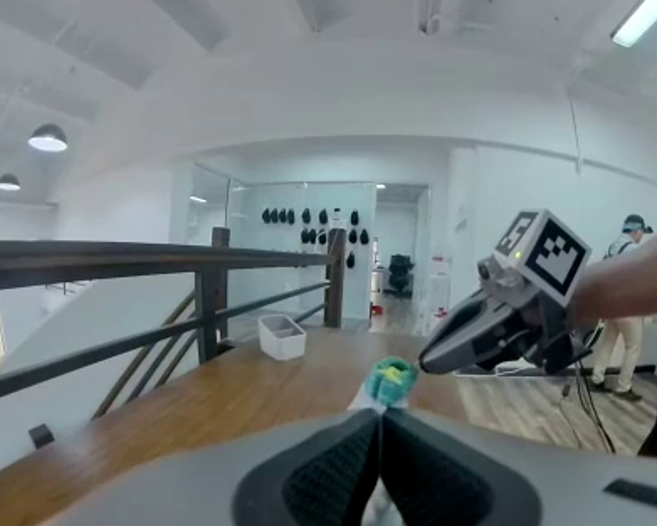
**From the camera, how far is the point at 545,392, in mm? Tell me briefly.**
The camera sees the point at 545,392 at a depth of 1452 mm.

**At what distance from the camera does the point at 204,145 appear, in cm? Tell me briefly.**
The estimated depth of the point at 204,145 from the camera is 284.8 cm.

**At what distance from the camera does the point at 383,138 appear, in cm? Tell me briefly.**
In camera coordinates, the point at 383,138 has a depth of 227.6 cm.

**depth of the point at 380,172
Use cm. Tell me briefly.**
The z-distance from the camera to the point at 380,172 is 402.9 cm.

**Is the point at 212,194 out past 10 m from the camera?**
No.

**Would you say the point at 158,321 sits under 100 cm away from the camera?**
No.

